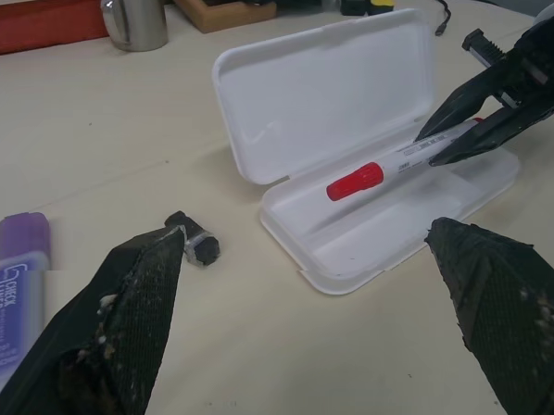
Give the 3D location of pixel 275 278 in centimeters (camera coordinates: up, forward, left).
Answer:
(-4.3, 22.0, 0.1)

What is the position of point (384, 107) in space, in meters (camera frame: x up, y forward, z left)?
(0.082, 0.300, -0.088)

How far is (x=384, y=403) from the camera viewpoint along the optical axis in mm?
170

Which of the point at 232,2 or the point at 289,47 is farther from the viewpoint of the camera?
the point at 232,2

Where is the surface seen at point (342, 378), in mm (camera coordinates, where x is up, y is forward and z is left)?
(-85, 179, -32)

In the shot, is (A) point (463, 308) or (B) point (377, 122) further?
(B) point (377, 122)

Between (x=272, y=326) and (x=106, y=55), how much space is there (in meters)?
0.406

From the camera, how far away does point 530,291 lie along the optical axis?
6.4 centimetres

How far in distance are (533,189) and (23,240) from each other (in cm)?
36.0

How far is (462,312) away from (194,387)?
137 millimetres

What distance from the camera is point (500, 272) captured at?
7.2cm

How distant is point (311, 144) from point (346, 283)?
0.108m

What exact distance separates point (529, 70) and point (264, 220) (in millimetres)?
186

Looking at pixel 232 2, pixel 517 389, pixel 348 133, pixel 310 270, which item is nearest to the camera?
pixel 517 389

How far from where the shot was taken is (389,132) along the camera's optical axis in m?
0.305

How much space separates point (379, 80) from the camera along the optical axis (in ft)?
0.953

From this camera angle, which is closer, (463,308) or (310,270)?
(463,308)

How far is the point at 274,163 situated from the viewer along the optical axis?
0.839 feet

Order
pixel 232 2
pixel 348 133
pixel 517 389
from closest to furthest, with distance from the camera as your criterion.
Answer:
pixel 517 389 → pixel 348 133 → pixel 232 2

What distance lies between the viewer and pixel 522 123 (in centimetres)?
21.3

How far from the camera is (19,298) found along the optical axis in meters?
0.194

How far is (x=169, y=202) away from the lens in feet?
0.863

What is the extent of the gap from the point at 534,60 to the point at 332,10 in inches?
17.12
